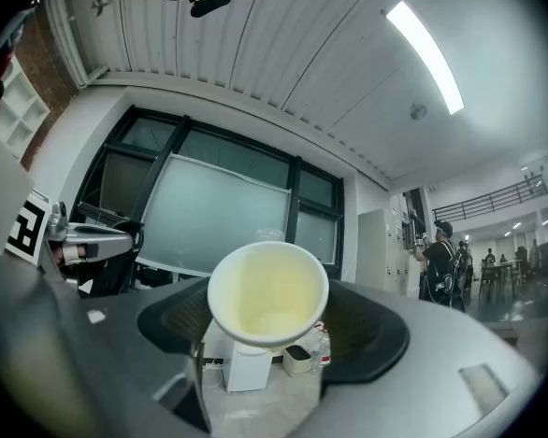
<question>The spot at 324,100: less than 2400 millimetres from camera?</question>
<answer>Yes.</answer>
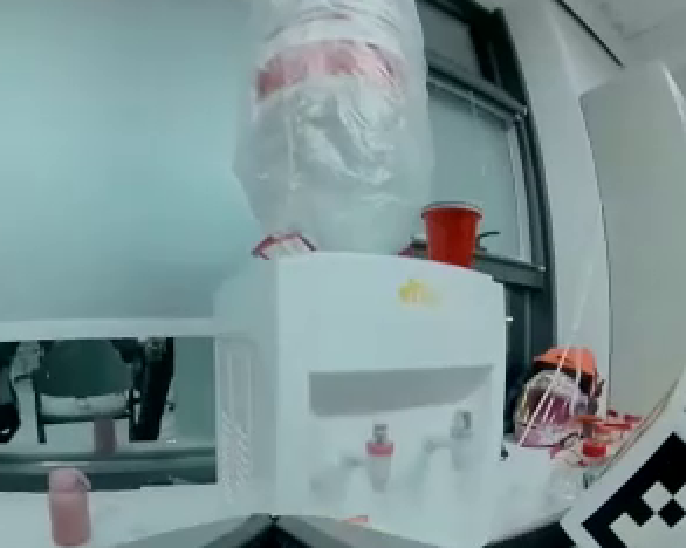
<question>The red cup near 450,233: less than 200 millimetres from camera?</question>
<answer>No.</answer>
